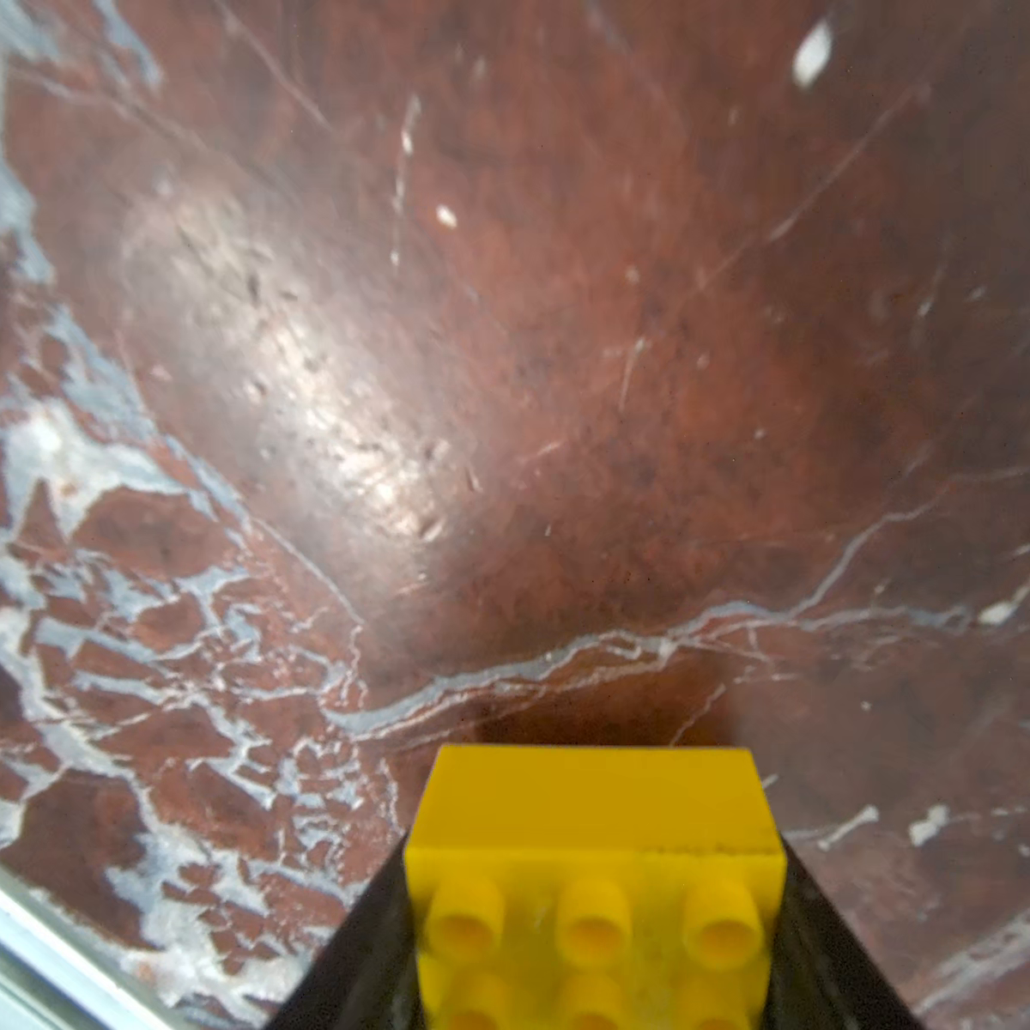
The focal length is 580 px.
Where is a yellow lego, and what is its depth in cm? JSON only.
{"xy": [591, 863], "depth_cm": 7.4}
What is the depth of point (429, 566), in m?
0.091
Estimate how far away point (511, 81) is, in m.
0.071
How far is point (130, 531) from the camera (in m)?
0.088
